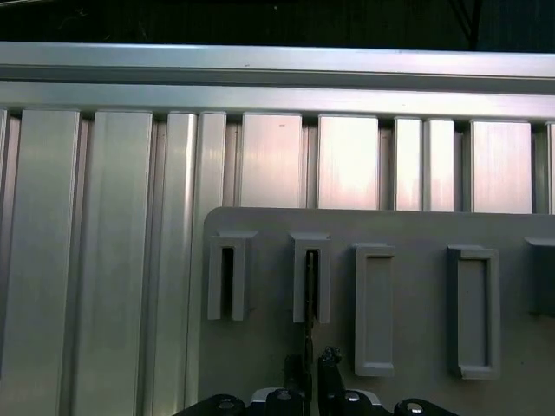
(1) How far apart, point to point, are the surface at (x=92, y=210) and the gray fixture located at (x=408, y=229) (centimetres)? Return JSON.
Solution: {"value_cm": 16.1}
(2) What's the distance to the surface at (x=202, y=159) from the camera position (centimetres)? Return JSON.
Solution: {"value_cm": 17.8}
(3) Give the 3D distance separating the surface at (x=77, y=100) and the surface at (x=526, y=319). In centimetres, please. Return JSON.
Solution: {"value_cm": 25.4}
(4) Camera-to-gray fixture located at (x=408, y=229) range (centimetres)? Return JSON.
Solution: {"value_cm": 16.9}
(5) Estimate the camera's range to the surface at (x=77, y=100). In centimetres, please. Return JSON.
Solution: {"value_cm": 17.9}
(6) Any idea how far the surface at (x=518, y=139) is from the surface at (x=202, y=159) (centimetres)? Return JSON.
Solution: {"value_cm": 16.5}
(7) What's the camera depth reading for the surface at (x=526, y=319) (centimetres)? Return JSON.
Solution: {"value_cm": 16.8}
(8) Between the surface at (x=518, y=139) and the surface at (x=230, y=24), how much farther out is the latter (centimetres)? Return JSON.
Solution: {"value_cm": 80.2}
